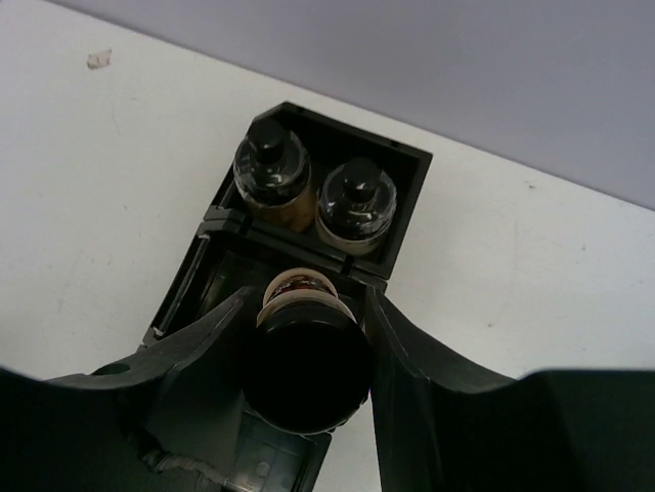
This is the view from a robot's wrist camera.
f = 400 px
The range from the camera to the spot at pixel (x=268, y=209) is 33cm.
The range from the camera to the long black tray at (x=182, y=279) is 36cm.
The range from the camera to the short black-capped jar at (x=307, y=374) is 12cm.
The range from the camera to the spot at pixel (x=339, y=327) is 12cm.
The range from the camera to the spot at pixel (x=133, y=369) is 7cm.
